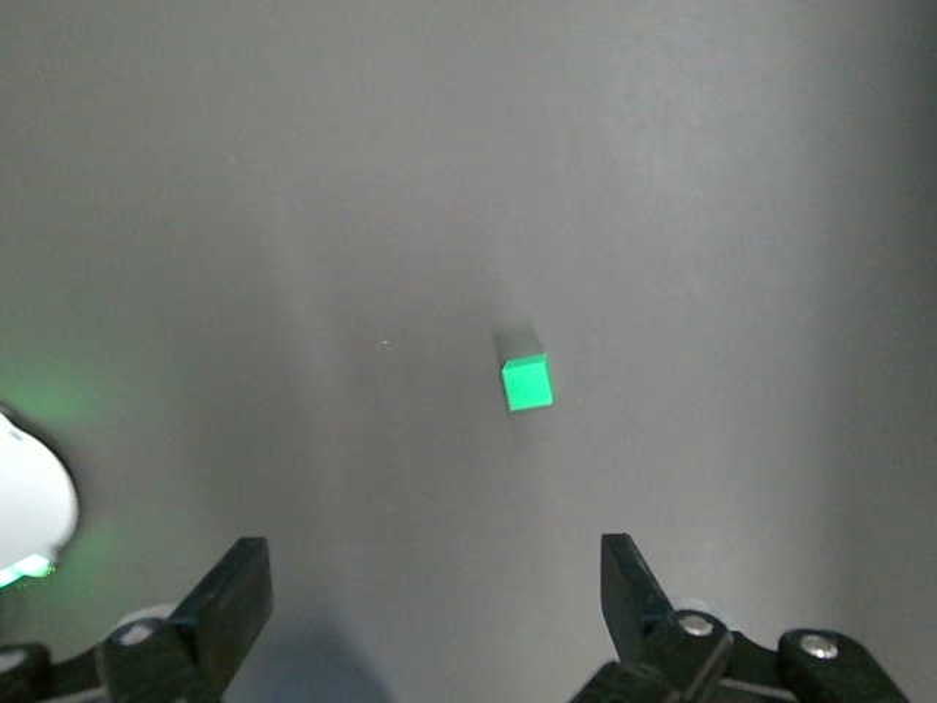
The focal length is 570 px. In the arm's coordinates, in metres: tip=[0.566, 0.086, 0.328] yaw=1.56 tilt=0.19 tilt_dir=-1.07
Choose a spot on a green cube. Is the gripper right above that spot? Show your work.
Green cube: pixel (529, 388)
Going straight down, the gripper lands at: (522, 366)
Offset right in the image ≈ 0.005 m
Offset up in the image ≈ -0.018 m
Image right, in the arm's axes = (cos(yaw), sin(yaw)) = (cos(1.56), sin(1.56)) = (0.011, 1.000)
Image up, in the arm's axes = (-sin(yaw), cos(yaw)) = (-1.000, 0.011)
Move = offset right * image right + offset up * image up = 0.005 * (0.011, 1.000) + (-0.018) * (-1.000, 0.011) = (0.018, 0.005) m
New position = tip + move = (0.566, 0.086) + (0.018, 0.005) = (0.584, 0.091) m
Length of the move = sqrt(0.018^2 + 0.005^2) = 0.019 m
Lined up (within 0.02 m)? 0.019 < 0.02, so yes
